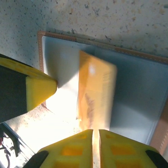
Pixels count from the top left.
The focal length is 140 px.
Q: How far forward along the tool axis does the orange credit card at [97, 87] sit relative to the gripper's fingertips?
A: 3.3cm
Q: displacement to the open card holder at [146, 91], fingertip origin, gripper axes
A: Right: 3.7cm, then up: 2.4cm, then forward: 2.0cm
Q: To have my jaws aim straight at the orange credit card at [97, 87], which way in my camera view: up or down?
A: Up
